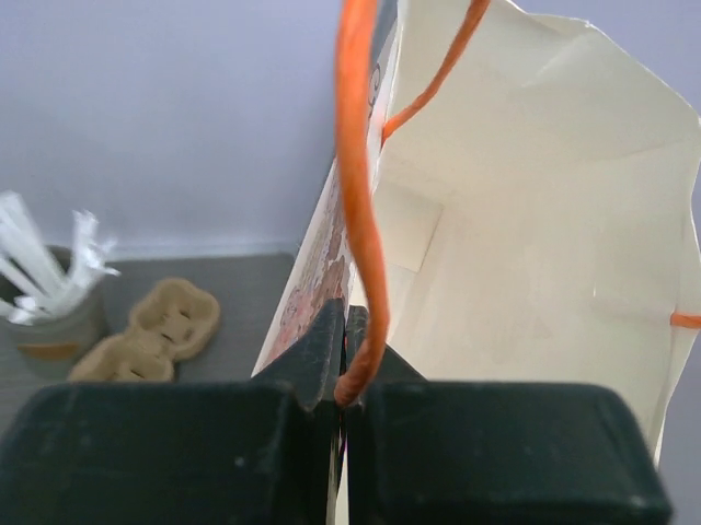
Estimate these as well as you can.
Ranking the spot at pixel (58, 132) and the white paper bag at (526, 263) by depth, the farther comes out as the spot at pixel (58, 132).
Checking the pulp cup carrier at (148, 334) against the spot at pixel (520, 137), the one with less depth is the spot at pixel (520, 137).
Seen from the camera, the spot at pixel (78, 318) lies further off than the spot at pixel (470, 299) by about 12.9 centimetres.
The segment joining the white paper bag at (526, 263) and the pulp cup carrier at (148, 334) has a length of 48.1 centimetres.
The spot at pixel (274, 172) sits 70.1 centimetres from the camera.
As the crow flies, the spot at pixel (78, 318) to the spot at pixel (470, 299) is 43.5 centimetres.
